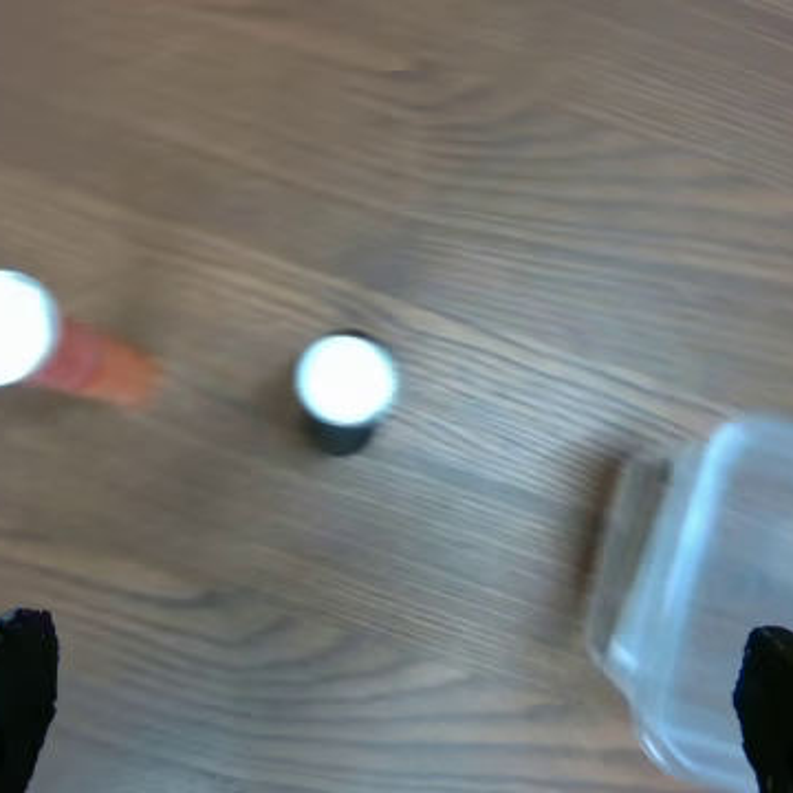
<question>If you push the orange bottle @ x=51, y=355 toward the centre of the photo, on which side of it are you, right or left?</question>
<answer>Left</answer>
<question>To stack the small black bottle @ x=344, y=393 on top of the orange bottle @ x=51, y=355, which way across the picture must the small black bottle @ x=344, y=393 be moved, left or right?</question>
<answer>Left</answer>
